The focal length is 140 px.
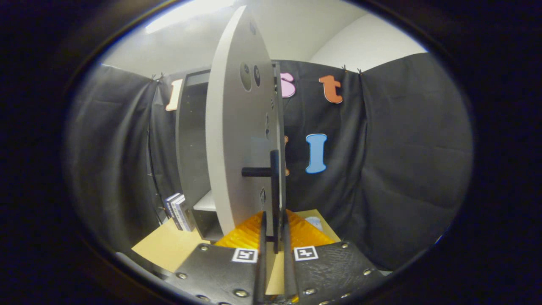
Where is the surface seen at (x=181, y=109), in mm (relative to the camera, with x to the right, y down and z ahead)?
(-346, -207, 402)

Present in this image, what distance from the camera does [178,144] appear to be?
405mm

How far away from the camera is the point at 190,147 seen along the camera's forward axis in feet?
1.626

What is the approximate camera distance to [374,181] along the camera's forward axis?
0.892 m

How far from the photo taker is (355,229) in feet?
3.310

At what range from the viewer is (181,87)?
0.379 metres

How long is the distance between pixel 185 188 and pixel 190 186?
0.042 m

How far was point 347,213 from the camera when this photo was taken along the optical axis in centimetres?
108.9

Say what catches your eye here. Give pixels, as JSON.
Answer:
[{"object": "cabinet door", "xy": [239, 127]}]

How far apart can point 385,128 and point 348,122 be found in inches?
12.53

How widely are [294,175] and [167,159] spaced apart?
96.1cm

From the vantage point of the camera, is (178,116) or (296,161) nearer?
(178,116)

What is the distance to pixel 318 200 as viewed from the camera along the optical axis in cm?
102.6

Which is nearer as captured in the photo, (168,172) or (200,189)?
(200,189)

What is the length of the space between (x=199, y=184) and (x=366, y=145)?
1.214 metres

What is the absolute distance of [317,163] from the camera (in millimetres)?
966

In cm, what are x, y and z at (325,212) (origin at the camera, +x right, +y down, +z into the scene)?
(44.4, 54.0, 106.1)

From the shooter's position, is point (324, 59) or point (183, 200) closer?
point (183, 200)
